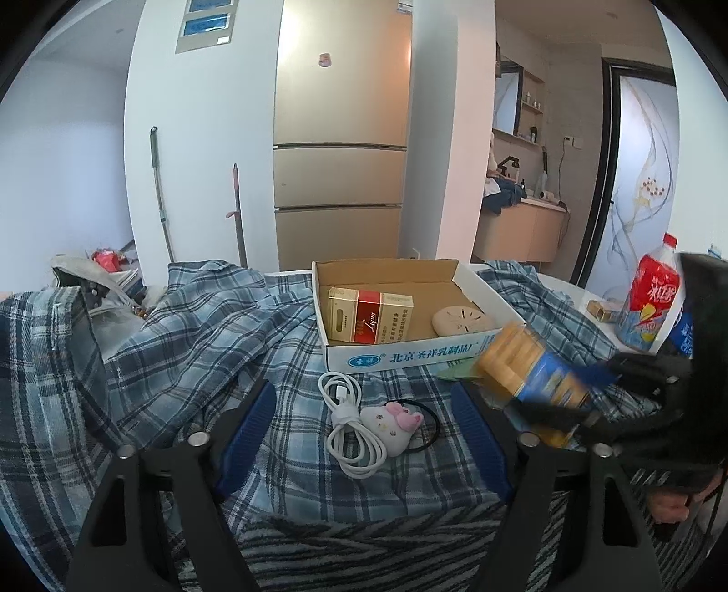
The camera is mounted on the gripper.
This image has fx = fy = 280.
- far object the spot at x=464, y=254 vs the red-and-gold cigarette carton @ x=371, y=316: spot at x=464, y=254
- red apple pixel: not visible
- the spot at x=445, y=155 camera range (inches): 45.4
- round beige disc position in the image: x=459, y=318
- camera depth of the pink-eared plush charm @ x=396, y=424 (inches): 7.8
